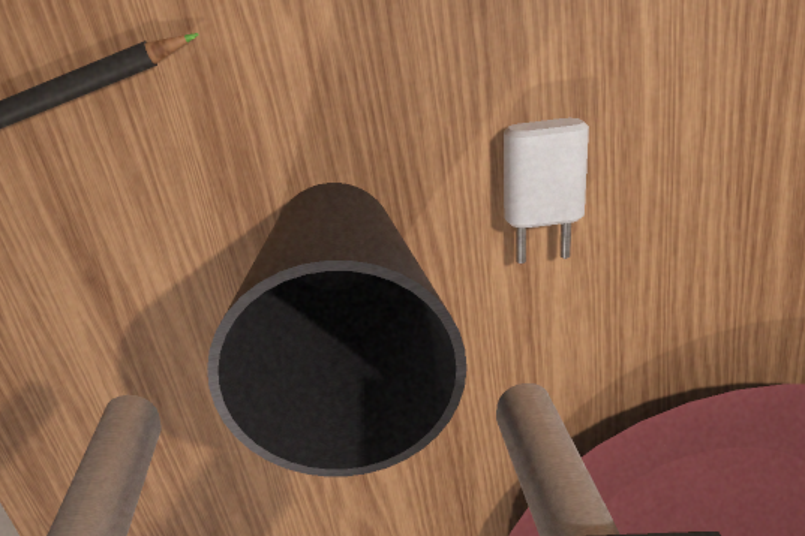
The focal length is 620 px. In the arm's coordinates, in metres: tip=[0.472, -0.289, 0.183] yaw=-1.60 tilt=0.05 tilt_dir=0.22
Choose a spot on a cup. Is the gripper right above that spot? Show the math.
Cup: at (336, 343)
Going straight down, the gripper lands at: (328, 225)
Error right in the image ≈ 0.002 m
Error up in the image ≈ -0.035 m
Image right, in the arm's axes = (cos(yaw), sin(yaw)) = (cos(-1.60), sin(-1.60)) = (-0.029, -1.000)
Image up, in the arm's axes = (-sin(yaw), cos(yaw)) = (1.000, -0.029)
Move = error right · image right + error up · image up = 0.002 · (-0.029, -1.000) + (-0.035) · (1.000, -0.029) = (-0.035, -0.001) m
Goal = tip + move = (0.472, -0.289) + (-0.035, -0.001) = (0.437, -0.290) m
Length of the move = √((-0.035)² + (-0.001)²) = 0.035 m
Lined up (within 0.02 m)? 0.035 ≥ 0.02, so no
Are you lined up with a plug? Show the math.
Plug: at (544, 177)
Going straight down, the gripper lands at: (328, 225)
Error right in the image ≈ 0.085 m
Error up in the image ≈ 0.025 m
Image right, in the arm's axes = (cos(yaw), sin(yaw)) = (cos(-1.60), sin(-1.60)) = (-0.029, -1.000)
Image up, in the arm's axes = (-sin(yaw), cos(yaw)) = (1.000, -0.029)
Move = error right · image right + error up · image up = 0.085 · (-0.029, -1.000) + 0.025 · (1.000, -0.029) = (0.023, -0.086) m
Goal = tip + move = (0.472, -0.289) + (0.023, -0.086) = (0.495, -0.375) m
Length of the move = √(0.023² + (-0.086)²) = 0.089 m
Lined up (within 0.02 m)? 0.089 ≥ 0.02, so no
